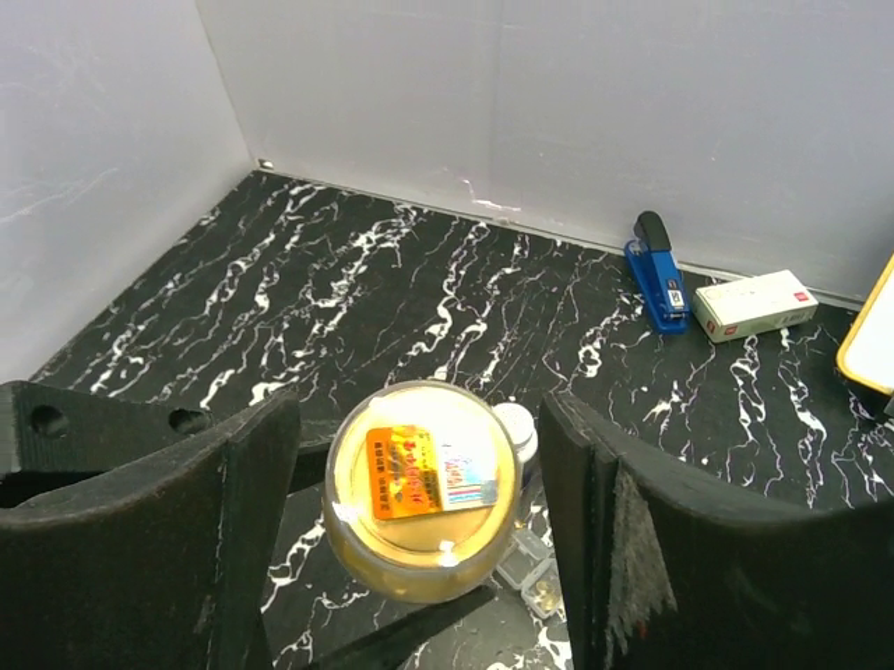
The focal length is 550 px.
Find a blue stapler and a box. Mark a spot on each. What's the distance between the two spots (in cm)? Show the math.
Blue stapler: at (650, 257), depth ≈ 62.6 cm
Box: at (743, 307), depth ≈ 58.1 cm
Offset in the image plane ≈ 10.3 cm
Depth offset = 62.6 - 58.1 = 4.5 cm
Distance = sqrt(offset in the image plane^2 + depth offset^2) = sqrt(10.3^2 + 4.5^2) = 11.2 cm
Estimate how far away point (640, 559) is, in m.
0.079
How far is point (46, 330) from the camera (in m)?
0.625
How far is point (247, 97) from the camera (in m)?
0.781
